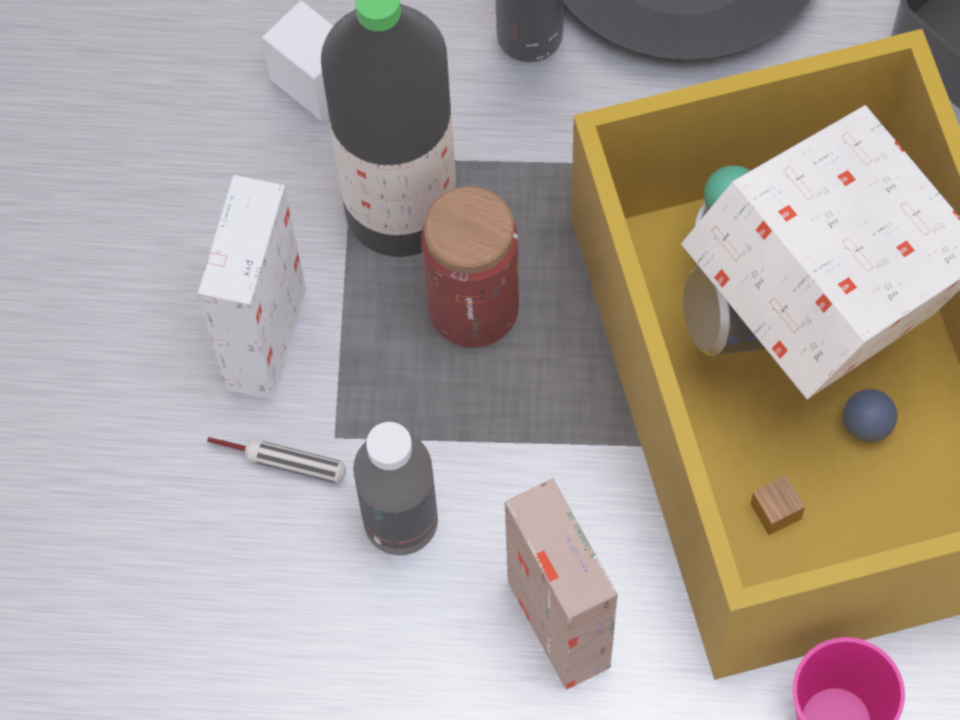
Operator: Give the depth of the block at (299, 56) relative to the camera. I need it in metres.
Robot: 1.94
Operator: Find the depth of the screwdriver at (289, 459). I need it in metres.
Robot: 1.87
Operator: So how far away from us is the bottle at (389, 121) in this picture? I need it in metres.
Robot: 1.75
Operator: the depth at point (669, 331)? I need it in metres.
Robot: 1.92
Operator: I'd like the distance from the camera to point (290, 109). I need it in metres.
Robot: 2.00
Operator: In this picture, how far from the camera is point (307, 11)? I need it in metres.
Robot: 1.96
